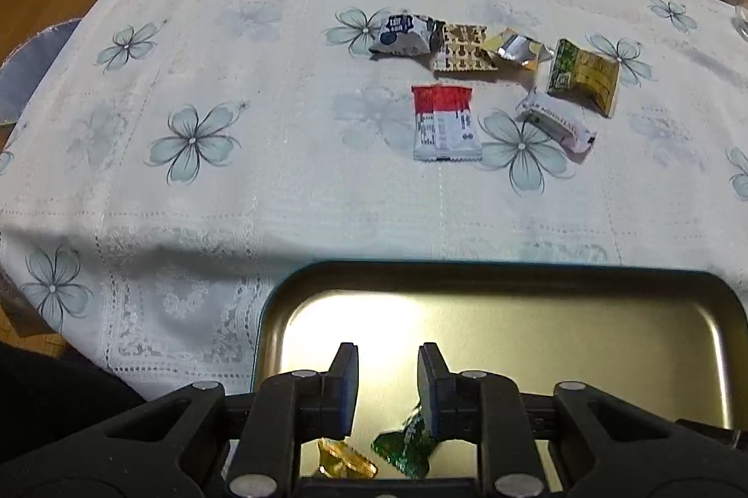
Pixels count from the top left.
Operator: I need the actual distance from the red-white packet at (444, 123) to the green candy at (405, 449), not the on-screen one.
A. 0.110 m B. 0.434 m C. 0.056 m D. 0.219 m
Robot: D
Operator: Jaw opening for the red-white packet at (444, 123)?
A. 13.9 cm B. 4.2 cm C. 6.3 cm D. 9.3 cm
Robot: B
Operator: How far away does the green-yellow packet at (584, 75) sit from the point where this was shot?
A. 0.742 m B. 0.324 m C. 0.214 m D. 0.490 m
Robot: B
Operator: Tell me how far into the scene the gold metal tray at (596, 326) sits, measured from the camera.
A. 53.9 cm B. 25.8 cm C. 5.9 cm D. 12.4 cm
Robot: B
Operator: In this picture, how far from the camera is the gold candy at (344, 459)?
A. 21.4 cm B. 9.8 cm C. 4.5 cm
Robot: A
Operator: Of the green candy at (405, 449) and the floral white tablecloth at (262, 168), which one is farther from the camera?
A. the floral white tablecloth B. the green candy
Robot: A
